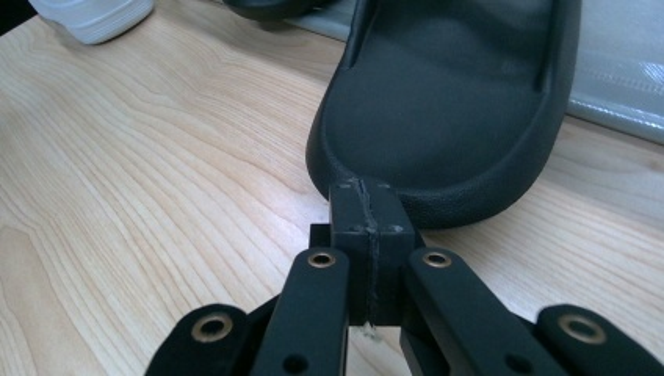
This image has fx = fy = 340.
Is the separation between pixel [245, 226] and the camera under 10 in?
Yes

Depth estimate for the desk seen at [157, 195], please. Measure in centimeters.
The distance between the lens and the desk seen at [157, 195] is 19.6 cm.

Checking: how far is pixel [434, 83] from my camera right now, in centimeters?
The range from the camera to pixel [434, 83] is 12.5 cm.

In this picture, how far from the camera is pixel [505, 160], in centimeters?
In camera coordinates, pixel [505, 160] has a depth of 9.2 cm.

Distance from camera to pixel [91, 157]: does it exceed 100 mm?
Yes

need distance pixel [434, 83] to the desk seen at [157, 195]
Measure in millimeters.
The direct distance between pixel [434, 83] and the desk seen at [157, 195] works out to 161 mm.

